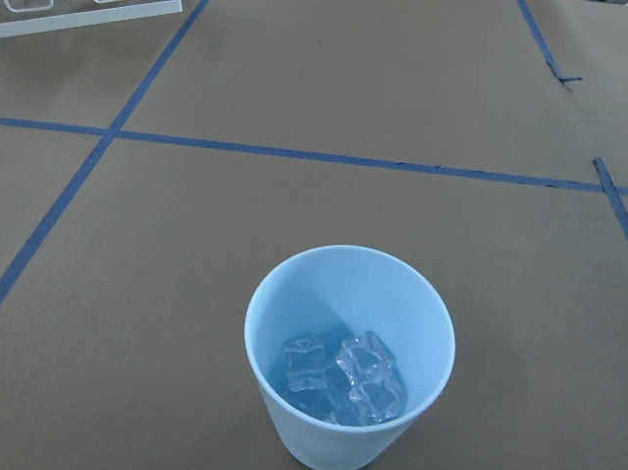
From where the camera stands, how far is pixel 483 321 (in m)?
0.27

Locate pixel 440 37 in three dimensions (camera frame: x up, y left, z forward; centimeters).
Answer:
(22.3, -14.3, 51.9)

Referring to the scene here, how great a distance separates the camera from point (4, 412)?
0.732 ft

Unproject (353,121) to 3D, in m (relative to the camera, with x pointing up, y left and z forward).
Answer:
(0.099, -0.035, 0.402)

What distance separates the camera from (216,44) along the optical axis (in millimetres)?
484

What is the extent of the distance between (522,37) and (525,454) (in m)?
0.47

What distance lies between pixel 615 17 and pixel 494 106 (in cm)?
31.3

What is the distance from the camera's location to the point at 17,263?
28.3 centimetres

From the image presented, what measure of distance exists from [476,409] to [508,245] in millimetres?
123

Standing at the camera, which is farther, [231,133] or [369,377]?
[231,133]

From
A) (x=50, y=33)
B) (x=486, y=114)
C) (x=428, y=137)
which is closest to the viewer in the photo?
(x=428, y=137)

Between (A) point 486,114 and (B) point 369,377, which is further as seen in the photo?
(A) point 486,114

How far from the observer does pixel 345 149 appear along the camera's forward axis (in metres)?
0.38

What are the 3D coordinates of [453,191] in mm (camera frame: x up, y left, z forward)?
(33, -106, 347)

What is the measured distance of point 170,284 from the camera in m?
0.28

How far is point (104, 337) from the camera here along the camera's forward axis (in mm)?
253

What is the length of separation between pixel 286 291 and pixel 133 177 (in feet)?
0.67

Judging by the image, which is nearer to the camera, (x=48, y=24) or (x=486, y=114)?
(x=486, y=114)

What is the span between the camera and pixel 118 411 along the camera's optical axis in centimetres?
22.6

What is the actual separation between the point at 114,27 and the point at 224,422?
45.5 cm

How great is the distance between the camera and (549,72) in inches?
18.87

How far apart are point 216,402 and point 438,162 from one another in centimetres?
24.9

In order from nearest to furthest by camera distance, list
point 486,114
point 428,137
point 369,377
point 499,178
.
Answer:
point 369,377
point 499,178
point 428,137
point 486,114
